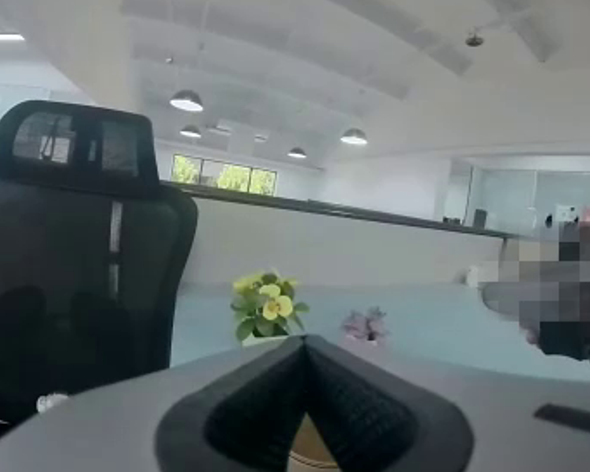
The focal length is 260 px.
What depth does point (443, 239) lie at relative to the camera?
1.034 m

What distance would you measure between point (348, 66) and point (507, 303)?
4522 mm

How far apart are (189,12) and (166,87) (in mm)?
2025

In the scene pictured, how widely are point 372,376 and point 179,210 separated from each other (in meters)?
0.531

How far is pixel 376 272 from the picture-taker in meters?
0.902

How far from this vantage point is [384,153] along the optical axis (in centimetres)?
477.0

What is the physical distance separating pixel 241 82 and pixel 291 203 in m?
4.591

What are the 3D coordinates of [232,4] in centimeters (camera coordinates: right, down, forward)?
(-85.3, -303.6, 260.9)

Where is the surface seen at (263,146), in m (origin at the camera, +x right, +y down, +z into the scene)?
(-0.750, -2.130, 5.915)

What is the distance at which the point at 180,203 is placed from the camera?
1.725 ft

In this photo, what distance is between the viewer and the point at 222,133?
18.483ft

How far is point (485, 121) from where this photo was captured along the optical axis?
3.151 m

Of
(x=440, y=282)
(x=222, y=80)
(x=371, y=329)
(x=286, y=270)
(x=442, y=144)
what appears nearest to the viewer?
(x=371, y=329)

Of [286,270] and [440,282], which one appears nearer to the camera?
[286,270]

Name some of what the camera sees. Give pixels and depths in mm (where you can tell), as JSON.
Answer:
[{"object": "black office chair", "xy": [71, 260], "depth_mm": 420}, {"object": "bowl", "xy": [308, 448]}]

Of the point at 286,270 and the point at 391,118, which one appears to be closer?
the point at 286,270

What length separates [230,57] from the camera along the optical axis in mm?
3656

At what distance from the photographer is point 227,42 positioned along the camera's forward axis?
3296 mm
